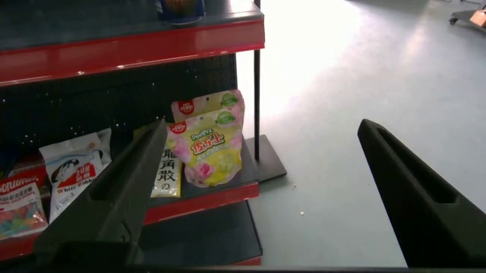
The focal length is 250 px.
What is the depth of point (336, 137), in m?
1.54
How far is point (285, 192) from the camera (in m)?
1.30
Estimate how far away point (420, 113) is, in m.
1.71
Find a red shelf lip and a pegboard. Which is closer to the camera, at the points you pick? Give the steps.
Red shelf lip: at (44, 63), depth ≈ 31.2 cm
Pegboard: at (56, 110), depth ≈ 72.3 cm
Comparison: 31.2 < 72.3
Closer to the camera: red shelf lip
